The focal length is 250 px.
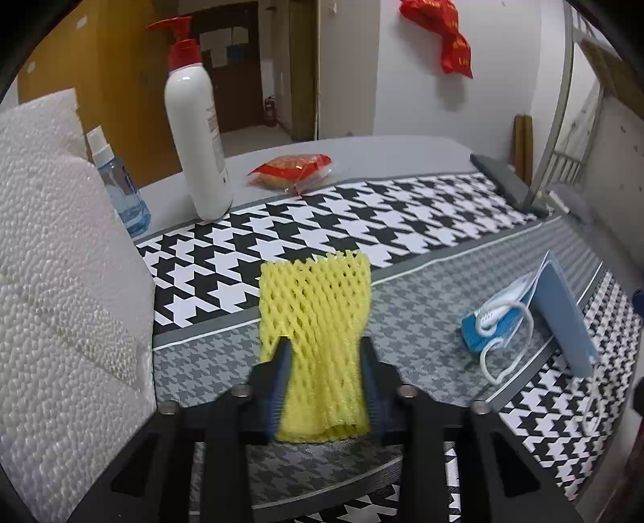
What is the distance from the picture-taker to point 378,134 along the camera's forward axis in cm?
110.9

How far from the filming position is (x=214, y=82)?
2277mm

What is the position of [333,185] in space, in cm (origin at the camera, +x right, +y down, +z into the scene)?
(1.0, -9.9, 24.7)

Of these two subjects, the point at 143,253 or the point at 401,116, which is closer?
the point at 143,253

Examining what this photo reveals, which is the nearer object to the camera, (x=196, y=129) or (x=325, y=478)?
(x=325, y=478)

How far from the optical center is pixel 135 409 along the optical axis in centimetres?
8.1

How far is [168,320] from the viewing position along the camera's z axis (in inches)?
5.64

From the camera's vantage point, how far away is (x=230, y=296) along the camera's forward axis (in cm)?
15.7

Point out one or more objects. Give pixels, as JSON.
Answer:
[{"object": "white foam block", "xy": [60, 261]}]

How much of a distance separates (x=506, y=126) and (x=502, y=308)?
2.112 metres

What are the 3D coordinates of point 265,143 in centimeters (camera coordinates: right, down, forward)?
(-66.4, -154.3, 244.2)

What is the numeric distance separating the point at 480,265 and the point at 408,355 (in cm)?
10.9

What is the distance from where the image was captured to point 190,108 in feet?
0.433

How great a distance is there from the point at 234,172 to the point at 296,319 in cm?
23.3

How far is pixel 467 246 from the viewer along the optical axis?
0.625ft

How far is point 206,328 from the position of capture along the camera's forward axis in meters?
0.141

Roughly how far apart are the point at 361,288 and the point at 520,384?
126mm
